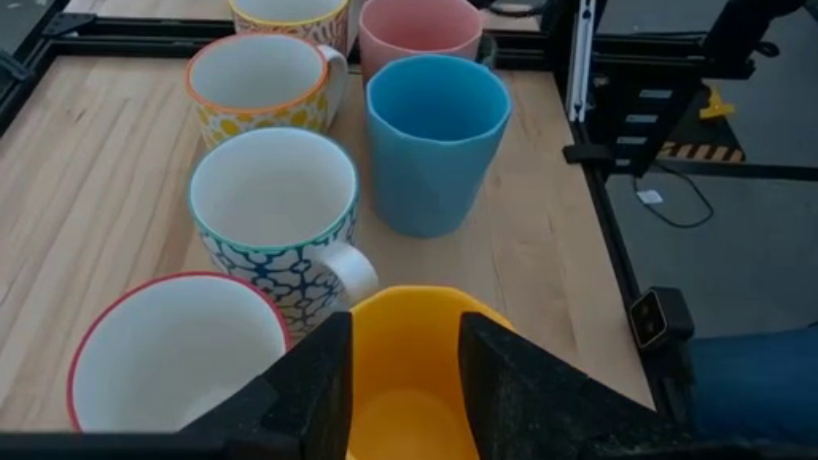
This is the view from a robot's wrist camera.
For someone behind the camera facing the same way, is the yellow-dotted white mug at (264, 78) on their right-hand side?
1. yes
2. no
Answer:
2
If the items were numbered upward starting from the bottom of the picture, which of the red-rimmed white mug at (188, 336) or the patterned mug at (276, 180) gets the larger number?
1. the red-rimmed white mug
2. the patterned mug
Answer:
2
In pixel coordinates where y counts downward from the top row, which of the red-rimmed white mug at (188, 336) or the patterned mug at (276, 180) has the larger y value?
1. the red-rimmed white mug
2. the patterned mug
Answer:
1
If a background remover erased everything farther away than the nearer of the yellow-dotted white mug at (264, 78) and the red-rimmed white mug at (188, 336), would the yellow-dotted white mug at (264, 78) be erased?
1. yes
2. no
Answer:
1
